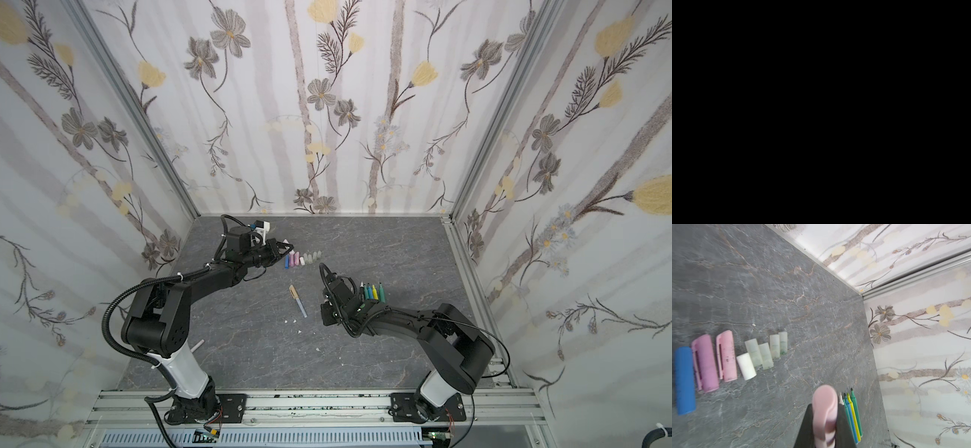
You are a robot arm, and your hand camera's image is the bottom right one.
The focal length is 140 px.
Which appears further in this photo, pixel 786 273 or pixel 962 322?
pixel 962 322

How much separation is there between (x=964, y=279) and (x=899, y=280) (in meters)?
0.242

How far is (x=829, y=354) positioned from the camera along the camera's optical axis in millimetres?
373

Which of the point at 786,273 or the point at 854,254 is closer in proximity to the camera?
the point at 786,273

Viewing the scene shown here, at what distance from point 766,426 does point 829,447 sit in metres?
0.183

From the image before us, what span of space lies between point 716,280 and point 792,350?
0.152m

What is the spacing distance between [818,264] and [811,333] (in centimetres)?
21.2

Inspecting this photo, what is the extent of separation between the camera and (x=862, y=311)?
0.664 m

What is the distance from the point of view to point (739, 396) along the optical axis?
189mm

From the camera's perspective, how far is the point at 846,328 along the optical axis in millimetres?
491

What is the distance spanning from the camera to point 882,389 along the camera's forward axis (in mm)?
745

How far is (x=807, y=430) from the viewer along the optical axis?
2.85 inches

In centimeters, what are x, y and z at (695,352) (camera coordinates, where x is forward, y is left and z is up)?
(15.9, 13.6, -1.6)

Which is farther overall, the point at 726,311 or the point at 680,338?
the point at 726,311

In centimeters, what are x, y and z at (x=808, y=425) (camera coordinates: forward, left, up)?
(7.5, 0.6, -4.3)

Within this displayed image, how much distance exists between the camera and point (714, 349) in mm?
176

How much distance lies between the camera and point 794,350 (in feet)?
0.910

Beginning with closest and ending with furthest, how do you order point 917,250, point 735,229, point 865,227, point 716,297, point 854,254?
point 716,297 < point 735,229 < point 865,227 < point 854,254 < point 917,250

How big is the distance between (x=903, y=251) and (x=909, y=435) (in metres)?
0.759

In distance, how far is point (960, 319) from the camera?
57.0cm

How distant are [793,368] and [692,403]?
0.478ft

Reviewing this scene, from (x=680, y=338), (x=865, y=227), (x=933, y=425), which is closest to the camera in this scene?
(x=680, y=338)

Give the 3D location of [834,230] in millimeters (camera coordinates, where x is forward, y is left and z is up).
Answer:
(369, -36, 266)
